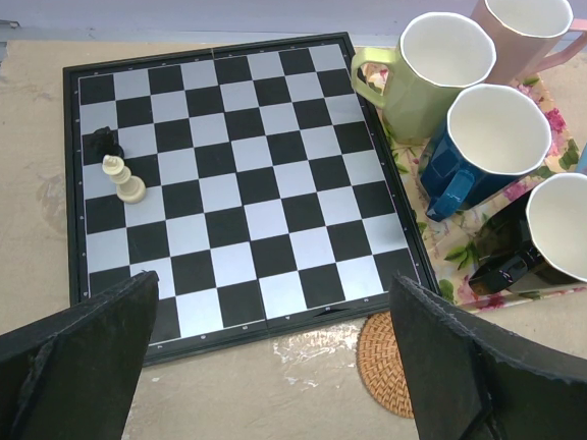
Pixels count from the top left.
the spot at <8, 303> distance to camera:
34.8 cm.
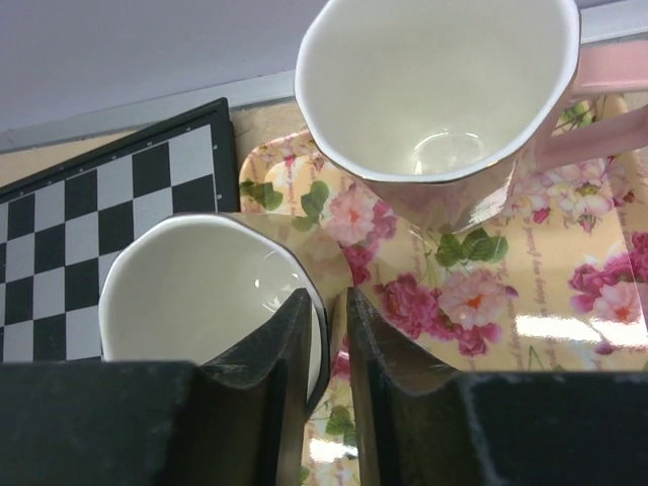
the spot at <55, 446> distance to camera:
3.0 cm.
